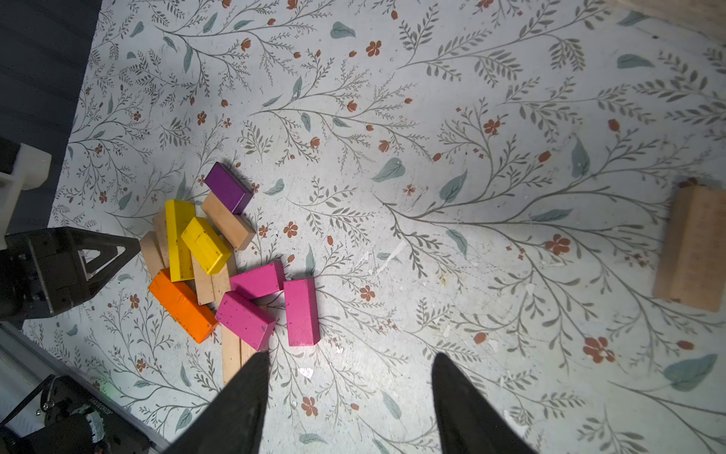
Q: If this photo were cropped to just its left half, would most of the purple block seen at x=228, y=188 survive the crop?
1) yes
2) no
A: 1) yes
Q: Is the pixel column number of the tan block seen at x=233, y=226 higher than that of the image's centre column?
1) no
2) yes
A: 1) no
